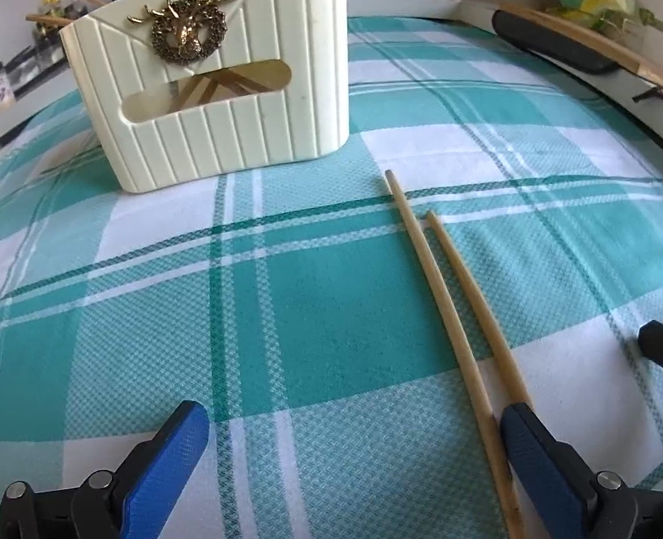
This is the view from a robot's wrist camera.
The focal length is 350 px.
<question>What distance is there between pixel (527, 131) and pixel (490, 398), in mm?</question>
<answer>It comes to 226 mm.</answer>
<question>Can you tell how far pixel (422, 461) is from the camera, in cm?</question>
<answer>Maybe 9.6 cm.</answer>
